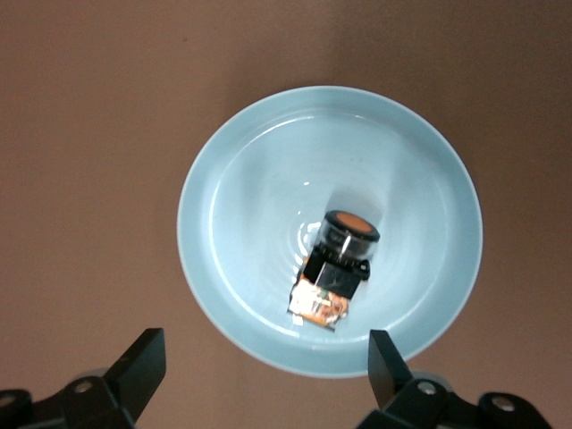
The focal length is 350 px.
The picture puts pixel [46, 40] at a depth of 23.1 centimetres.
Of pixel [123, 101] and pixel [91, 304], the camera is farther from pixel [91, 304].
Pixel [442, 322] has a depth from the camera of 21.3 centimetres.
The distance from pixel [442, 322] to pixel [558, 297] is 7.7 centimetres.
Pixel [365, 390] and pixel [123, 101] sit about 26.7 centimetres from each other.
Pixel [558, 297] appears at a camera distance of 21.7 centimetres.
